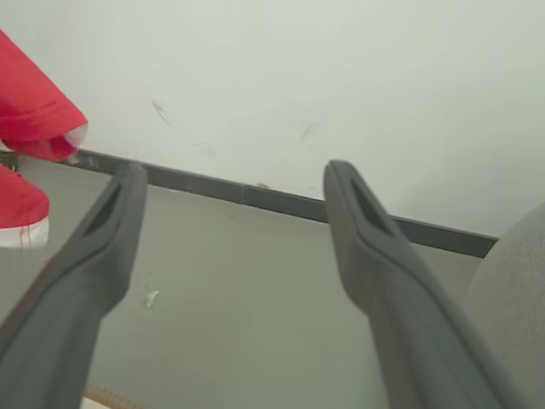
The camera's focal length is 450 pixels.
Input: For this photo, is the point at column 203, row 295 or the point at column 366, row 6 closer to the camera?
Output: In this photo, of the point at column 203, row 295 and the point at column 366, row 6, the one closer to the camera is the point at column 366, row 6.
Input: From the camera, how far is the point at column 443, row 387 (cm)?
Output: The point at column 443, row 387 has a depth from the camera of 6.6 centimetres.
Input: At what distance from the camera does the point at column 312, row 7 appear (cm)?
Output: The scene depth at the point at column 312, row 7 is 57.0 centimetres.
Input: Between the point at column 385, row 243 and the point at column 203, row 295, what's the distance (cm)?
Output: Between the point at column 385, row 243 and the point at column 203, row 295, the distance is 60.7 centimetres.
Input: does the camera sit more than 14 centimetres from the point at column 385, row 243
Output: No.
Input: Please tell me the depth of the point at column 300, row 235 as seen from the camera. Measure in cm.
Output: Looking through the camera, the point at column 300, row 235 is about 77.5 centimetres away.
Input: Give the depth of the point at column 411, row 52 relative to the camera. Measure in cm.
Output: The camera sees the point at column 411, row 52 at a depth of 58.0 centimetres.
